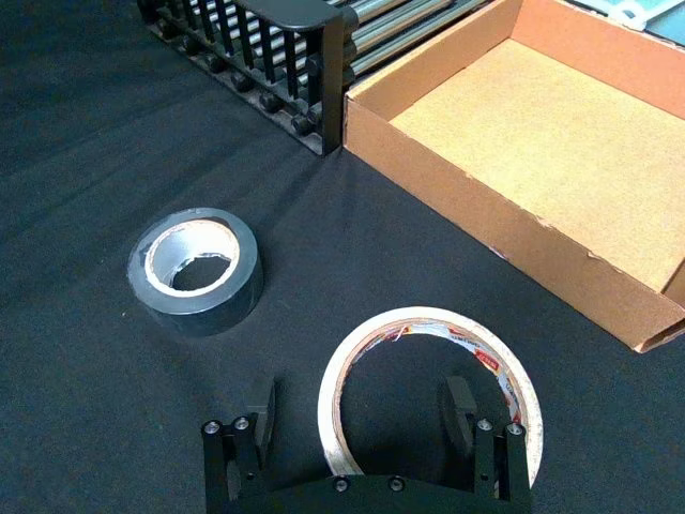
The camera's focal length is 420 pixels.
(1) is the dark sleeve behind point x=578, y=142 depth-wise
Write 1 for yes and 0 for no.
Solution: There isn't a dark sleeve in this view.
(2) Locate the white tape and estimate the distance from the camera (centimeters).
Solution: x=428, y=389, 18.6 cm
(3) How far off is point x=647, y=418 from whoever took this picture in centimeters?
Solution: Point x=647, y=418 is at a depth of 18.1 cm.
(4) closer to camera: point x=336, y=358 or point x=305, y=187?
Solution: Checking point x=336, y=358 against point x=305, y=187, the one with less depth is point x=336, y=358.
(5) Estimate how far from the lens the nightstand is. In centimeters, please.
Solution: I can't tell, because I don't see any nightstand.
